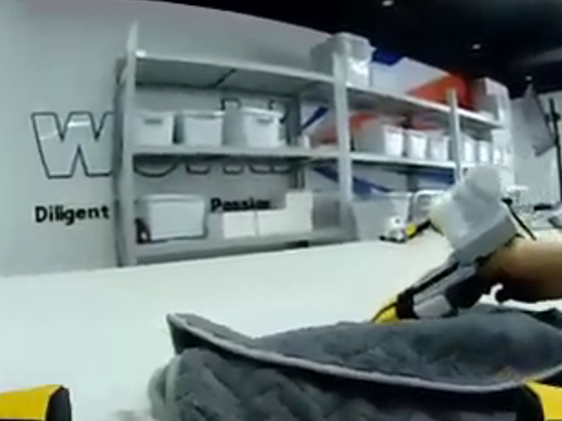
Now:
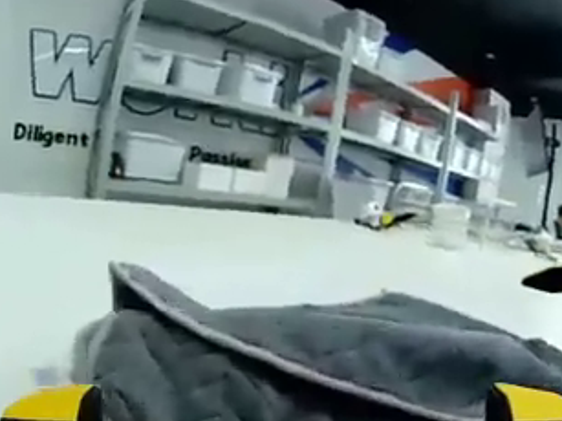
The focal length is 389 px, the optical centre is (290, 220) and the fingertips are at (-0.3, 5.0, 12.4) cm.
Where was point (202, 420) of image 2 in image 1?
[265, 419]
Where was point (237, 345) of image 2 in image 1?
[279, 358]
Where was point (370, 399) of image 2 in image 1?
[399, 384]
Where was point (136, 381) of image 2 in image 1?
[209, 399]
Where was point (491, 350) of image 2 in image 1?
[507, 325]
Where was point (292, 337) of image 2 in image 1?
[327, 346]
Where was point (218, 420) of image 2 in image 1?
[277, 417]
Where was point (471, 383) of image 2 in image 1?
[489, 356]
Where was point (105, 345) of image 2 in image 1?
[178, 377]
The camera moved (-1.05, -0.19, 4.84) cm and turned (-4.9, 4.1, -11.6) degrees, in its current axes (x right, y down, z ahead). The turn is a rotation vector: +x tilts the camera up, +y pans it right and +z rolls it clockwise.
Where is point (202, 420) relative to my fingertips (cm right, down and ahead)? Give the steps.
Same point in image 1: (265, 419)
Lens distortion: noticeable, but triangulation still works here
With the camera's turn undone = (265, 419) rotated by (4.9, -4.1, 11.6) degrees = (203, 369)
Disparity in y = 369 − 420 = -51 px
Pixels from centre = 369 − 220 = 149 px
Depth = (focal length × move down − pixels from centre × move ahead) / disparity = (389 × (-0.19) − 149 × 4.84) / (-51) = (-73.91 − 721.16) / (-51) = -795.07 / (-51) = 15.6 cm
Right of the camera ≈ -4.0 cm
Down from the camera ≈ 9.0 cm
From the fingertips = (right, down, depth) − fingertips = (-4.0, 9.0, 15.6) − (-0.3, 5.0, 12.4) = (-3.7, 4.0, 3.2) cm
If I closed now, would that point be between the fingertips? no
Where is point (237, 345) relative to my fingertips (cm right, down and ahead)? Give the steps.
Same point in image 1: (279, 358)
Lens distortion: small
With the camera's turn undone = (279, 358) rotated by (4.9, -4.1, 11.6) degrees = (228, 315)
Disparity in y = 315 − 345 = -30 px
Pixels from centre = 315 − 220 = 95 px
Depth = (focal length × move down − pixels from centre × move ahead) / disparity = (389 × (-0.19) − 95 × 4.84) / (-30) = (-73.91 − 459.8) / (-30) = -533.71 / (-30) = 17.8 cm
Right of the camera ≈ -2.6 cm
Down from the camera ≈ 5.9 cm
From the fingertips = (right, down, depth) − fingertips = (-2.6, 5.9, 17.8) − (-0.3, 5.0, 12.4) = (-2.3, 0.9, 5.4) cm
If I closed now, would that point be between the fingertips? no
